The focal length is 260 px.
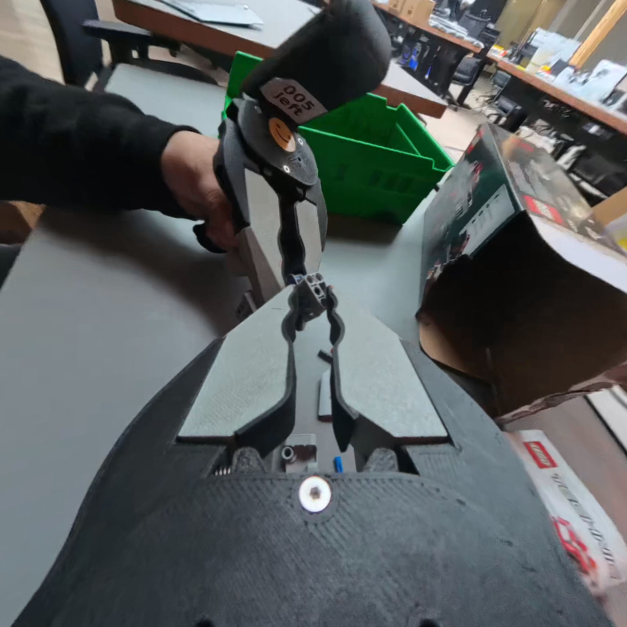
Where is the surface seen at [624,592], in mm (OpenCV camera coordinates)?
(228, 204, 193)

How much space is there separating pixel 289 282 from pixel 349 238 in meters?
0.225

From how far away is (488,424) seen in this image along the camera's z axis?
0.219 feet

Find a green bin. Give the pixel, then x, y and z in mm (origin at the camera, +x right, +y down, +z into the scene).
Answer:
(366, 163), at (65, -185, 323)

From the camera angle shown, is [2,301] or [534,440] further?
[534,440]

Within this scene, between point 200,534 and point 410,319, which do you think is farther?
point 410,319

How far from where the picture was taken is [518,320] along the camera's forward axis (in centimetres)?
27.8

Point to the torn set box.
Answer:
(508,237)

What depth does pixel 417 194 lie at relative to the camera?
1.217 feet

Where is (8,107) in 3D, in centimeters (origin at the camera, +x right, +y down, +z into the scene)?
(-23.1, -15.6, 19.9)

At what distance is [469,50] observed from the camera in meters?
2.434

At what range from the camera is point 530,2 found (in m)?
4.733

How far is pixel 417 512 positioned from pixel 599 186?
8.735 feet

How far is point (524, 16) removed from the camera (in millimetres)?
4835

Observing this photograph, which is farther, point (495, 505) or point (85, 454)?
point (85, 454)

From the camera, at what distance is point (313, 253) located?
7.71 inches

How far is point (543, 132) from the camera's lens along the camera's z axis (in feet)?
15.039

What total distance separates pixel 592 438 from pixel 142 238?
0.503m

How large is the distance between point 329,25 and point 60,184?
25.1 cm
